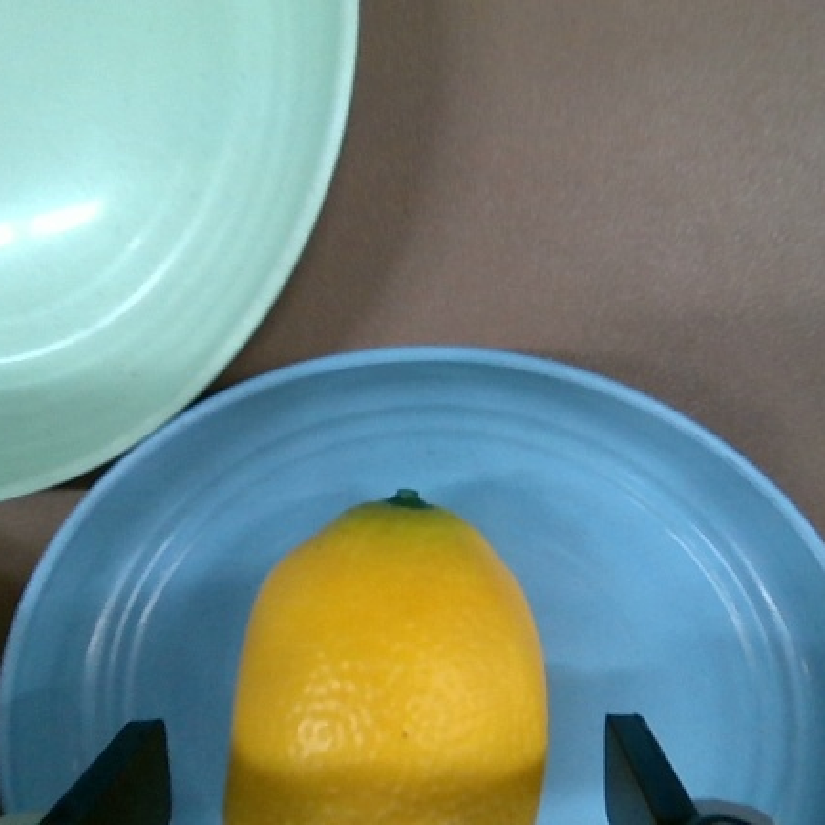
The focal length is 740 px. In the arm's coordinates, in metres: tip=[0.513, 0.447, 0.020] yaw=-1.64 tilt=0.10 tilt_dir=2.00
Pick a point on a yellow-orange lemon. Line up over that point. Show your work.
Yellow-orange lemon: at (390, 690)
Spot straight below the gripper: (387, 730)
Gap right in the picture: about 0.006 m
Gap up in the picture: about 0.026 m
Picture right, in the arm's axes = (cos(yaw), sin(yaw)) = (cos(-1.64), sin(-1.64)) = (-0.069, -0.998)
Picture up, in the arm's axes = (-sin(yaw), cos(yaw)) = (0.998, -0.069)
Move = gap right * picture right + gap up * picture up = 0.006 * (-0.069, -0.998) + 0.026 * (0.998, -0.069) = (0.026, -0.008) m
Target = tip + move = (0.513, 0.447) + (0.026, -0.008) = (0.539, 0.439) m
Length of the move = sqrt(0.026^2 + (-0.008)^2) = 0.027 m
Lined up to begin with (within 0.02 m)? 0.027 >= 0.02, so no
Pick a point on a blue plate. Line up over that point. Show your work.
Blue plate: at (719, 575)
Spot straight below the gripper: (387, 730)
Gap right in the picture: about 0.074 m
Gap up in the picture: about 0.032 m
Picture right, in the arm's axes = (cos(yaw), sin(yaw)) = (cos(-1.64), sin(-1.64)) = (-0.069, -0.998)
Picture up, in the arm's axes = (-sin(yaw), cos(yaw)) = (0.998, -0.069)
Move = gap right * picture right + gap up * picture up = 0.074 * (-0.069, -0.998) + 0.032 * (0.998, -0.069) = (0.027, -0.076) m
Target = tip + move = (0.513, 0.447) + (0.027, -0.076) = (0.540, 0.371) m
Length of the move = sqrt(0.027^2 + (-0.076)^2) = 0.081 m
Lined up to begin with (within 0.02 m)? 0.081 >= 0.02, so no
